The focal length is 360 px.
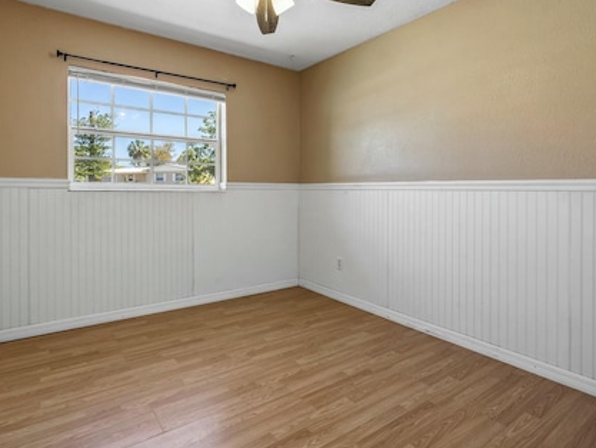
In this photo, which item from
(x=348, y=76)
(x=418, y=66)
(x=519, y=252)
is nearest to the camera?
(x=519, y=252)

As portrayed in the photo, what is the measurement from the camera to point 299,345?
8.58 ft

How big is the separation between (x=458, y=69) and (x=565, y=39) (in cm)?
65

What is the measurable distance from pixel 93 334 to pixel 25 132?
1614mm

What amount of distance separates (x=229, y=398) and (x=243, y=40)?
9.54ft

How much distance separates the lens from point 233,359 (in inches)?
94.1

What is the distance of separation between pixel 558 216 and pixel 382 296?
4.95 ft

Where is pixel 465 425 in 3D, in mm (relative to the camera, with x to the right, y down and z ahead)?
(788, 944, 1806)

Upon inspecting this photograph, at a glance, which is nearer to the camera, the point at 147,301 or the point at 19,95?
the point at 19,95

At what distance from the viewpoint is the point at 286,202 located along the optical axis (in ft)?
13.3

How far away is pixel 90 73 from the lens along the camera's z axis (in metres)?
2.78

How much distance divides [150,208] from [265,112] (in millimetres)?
1590

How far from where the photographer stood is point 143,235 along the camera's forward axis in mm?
3122

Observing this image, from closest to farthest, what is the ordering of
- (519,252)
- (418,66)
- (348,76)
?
(519,252) < (418,66) < (348,76)

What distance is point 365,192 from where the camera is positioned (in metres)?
3.37

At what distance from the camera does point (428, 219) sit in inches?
112

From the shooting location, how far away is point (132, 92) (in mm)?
3027

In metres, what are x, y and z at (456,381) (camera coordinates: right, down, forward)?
(0.92, 0.90, 2.20)

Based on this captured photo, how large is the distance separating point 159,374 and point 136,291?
3.74ft

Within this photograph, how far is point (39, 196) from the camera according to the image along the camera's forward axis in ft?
8.65

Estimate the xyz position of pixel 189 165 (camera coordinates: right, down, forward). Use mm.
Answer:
(-1082, -593, 3443)

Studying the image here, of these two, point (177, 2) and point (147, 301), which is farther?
point (147, 301)

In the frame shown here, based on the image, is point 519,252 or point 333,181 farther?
point 333,181
